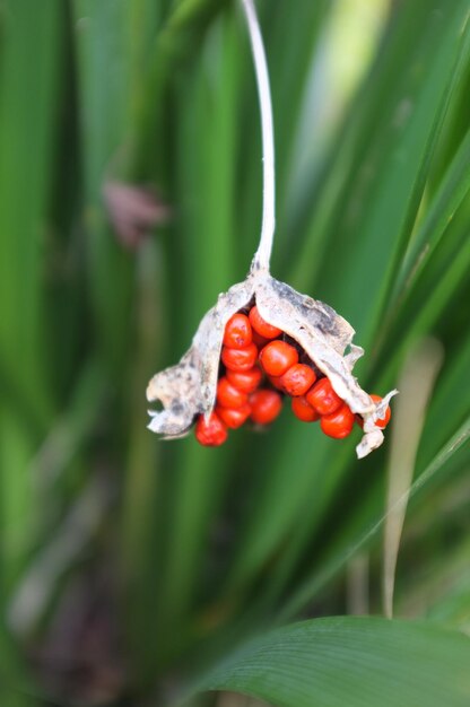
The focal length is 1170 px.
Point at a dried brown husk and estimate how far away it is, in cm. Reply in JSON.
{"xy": [285, 315], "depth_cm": 29.2}
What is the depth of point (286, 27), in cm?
38.1
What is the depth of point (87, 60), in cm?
37.8
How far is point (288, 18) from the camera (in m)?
0.378
